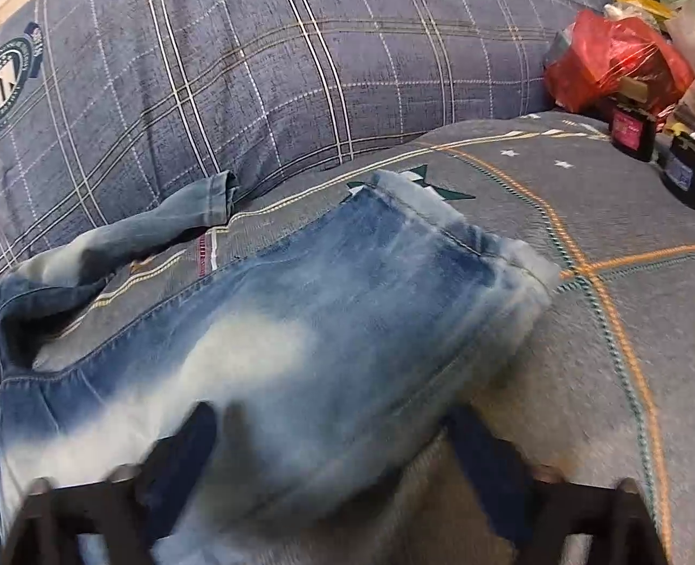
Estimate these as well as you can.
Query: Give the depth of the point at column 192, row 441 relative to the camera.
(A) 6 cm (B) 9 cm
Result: B
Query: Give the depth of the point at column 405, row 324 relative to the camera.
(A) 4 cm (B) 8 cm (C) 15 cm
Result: C
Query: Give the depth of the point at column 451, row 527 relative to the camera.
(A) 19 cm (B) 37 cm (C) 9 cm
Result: C
